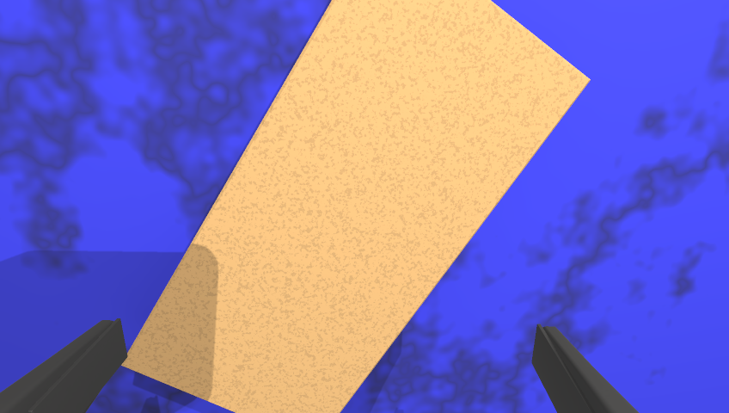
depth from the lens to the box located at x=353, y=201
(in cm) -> Roughly 14.7 centimeters from the viewpoint.
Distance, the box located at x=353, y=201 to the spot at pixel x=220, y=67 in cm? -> I'd say 6.3 centimeters.
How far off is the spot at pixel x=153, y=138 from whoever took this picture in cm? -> Maybe 15.5 centimeters.
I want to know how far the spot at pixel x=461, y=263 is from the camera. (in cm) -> Somewhere near 18.3 centimeters.
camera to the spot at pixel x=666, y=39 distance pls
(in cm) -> Around 16.1 centimeters.
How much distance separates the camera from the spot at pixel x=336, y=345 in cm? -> Somewhere near 16.4 centimeters.
